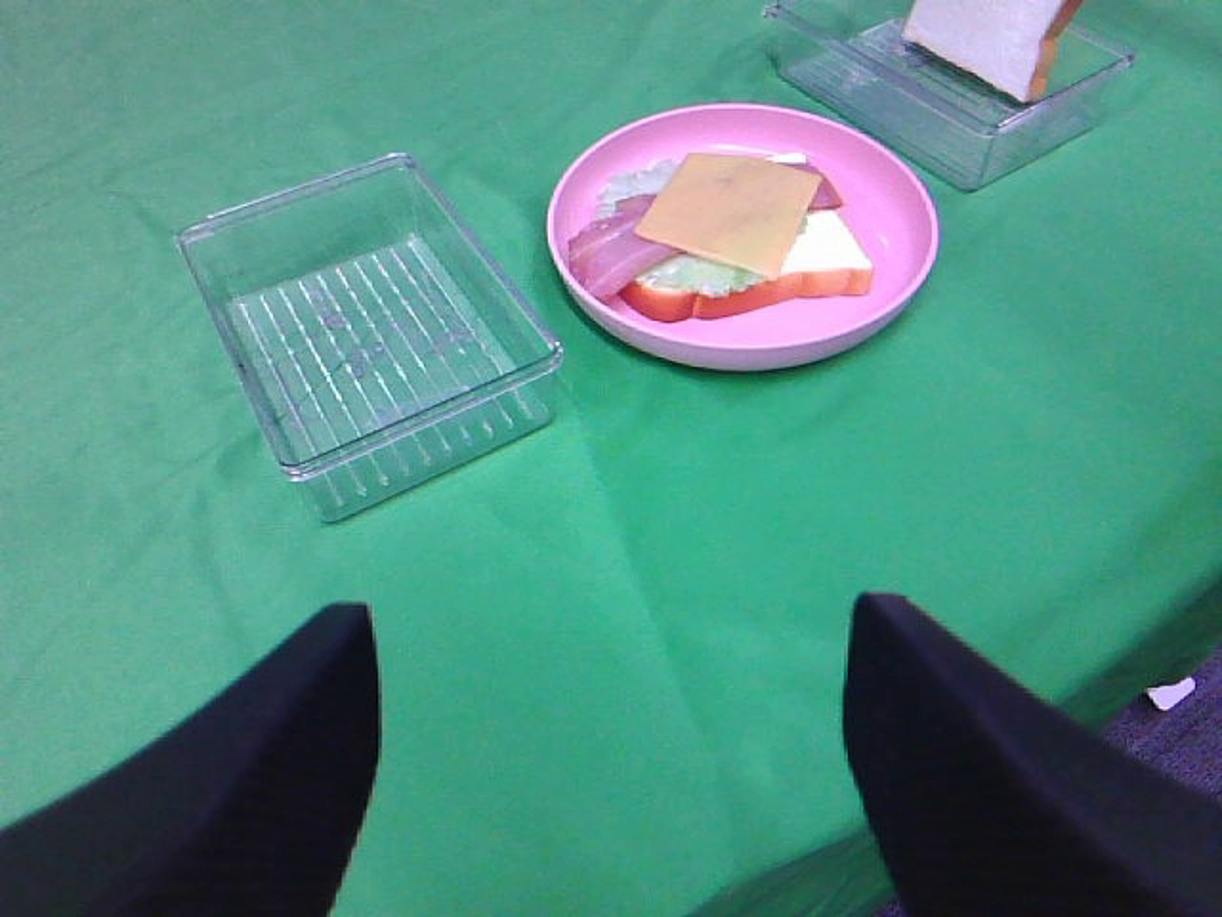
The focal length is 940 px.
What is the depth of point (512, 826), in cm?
34.1
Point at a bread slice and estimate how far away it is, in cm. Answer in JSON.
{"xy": [1003, 39], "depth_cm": 61.5}
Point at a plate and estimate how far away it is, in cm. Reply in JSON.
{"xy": [888, 211], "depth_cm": 53.6}
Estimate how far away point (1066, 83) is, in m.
0.616
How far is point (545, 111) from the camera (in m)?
0.644
